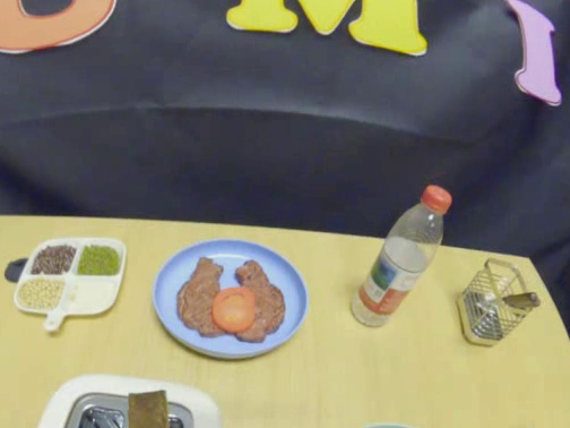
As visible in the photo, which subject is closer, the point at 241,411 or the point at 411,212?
the point at 241,411

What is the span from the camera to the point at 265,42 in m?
0.576

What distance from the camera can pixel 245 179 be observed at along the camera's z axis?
71.7cm

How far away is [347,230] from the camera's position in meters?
0.820

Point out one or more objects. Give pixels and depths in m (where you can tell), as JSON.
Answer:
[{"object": "small wire basket", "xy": [492, 301]}, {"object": "blue plate", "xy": [174, 314], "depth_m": 0.431}, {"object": "water bottle", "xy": [402, 257]}, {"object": "white toaster", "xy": [195, 408], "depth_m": 0.190}]

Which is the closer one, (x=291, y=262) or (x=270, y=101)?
(x=291, y=262)

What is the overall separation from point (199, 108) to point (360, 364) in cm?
53.7

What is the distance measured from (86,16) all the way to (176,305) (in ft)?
1.846

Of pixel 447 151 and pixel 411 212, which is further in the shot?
pixel 447 151

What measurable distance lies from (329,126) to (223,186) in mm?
252

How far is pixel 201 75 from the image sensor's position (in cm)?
59.2

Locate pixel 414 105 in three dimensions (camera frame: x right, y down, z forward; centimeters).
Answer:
(27.5, -25.0, 66.2)

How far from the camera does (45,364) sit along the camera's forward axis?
0.330 metres

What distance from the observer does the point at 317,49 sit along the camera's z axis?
59.2 centimetres

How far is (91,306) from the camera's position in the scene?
1.324 ft

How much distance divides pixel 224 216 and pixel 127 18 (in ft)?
1.607

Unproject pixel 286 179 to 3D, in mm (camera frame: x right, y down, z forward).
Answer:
(6, -78, 730)

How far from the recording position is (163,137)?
0.639 meters
